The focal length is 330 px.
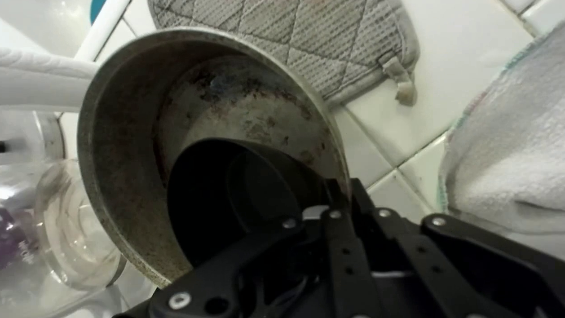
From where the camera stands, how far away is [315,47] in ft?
0.796

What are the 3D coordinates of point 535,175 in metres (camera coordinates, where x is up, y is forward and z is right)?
(-0.009, 0.174, 0.134)

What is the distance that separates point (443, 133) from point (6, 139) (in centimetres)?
48.8

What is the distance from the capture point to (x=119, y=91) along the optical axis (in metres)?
0.201

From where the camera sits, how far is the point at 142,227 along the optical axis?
22.5cm

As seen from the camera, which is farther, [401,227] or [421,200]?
[421,200]

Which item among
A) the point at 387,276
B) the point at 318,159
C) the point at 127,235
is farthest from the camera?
the point at 127,235

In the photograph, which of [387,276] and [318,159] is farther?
[318,159]

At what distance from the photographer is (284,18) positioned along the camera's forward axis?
9.78 inches

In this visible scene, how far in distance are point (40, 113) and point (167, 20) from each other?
0.684 feet

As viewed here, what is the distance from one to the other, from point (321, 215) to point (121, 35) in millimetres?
315

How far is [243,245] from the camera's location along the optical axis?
10.8cm

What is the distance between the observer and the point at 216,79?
212mm

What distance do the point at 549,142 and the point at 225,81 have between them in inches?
7.55

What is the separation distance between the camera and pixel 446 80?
0.704 ft

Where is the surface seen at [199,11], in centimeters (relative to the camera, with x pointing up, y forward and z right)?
(12.6, 28.0, -7.1)

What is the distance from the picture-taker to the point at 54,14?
63.5 cm

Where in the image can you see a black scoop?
[250, 185]
